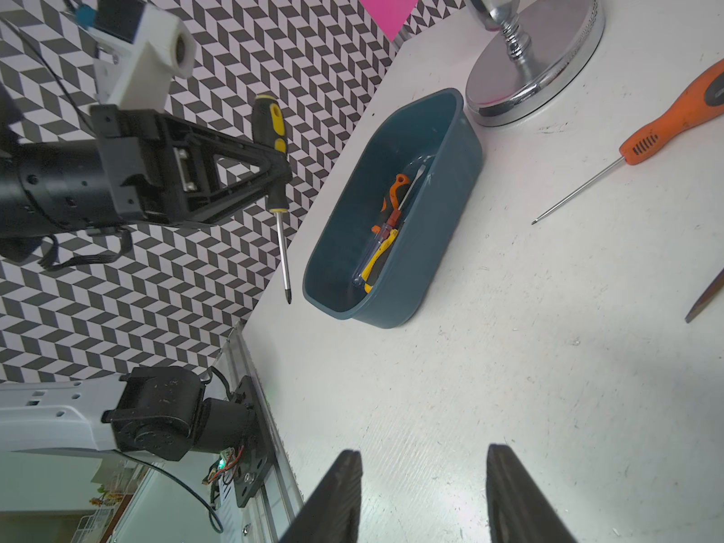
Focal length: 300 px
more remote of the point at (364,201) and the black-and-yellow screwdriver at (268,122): the point at (364,201)
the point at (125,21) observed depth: 23.9 centimetres
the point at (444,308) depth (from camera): 26.2 centimetres
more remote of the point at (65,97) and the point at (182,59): the point at (65,97)
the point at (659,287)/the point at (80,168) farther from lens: the point at (80,168)
